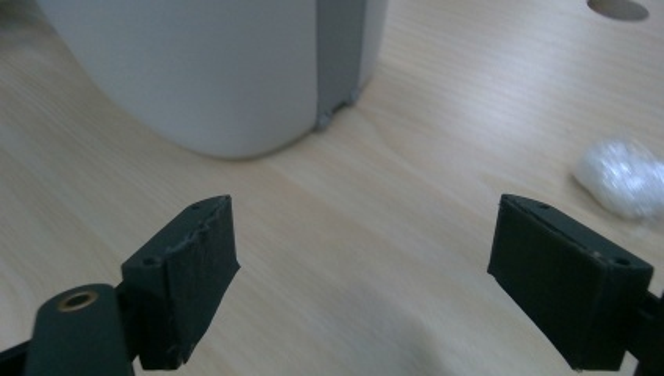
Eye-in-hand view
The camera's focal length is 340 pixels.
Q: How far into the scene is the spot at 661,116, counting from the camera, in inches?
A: Around 8.5 inches.
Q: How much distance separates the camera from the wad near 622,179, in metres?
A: Around 0.164 metres.
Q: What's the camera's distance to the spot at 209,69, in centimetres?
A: Around 14.3 centimetres.
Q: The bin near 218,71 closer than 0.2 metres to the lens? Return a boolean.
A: True
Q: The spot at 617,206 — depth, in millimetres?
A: Around 164 millimetres.
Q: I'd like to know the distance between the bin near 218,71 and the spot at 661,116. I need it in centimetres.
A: Around 26.7 centimetres.
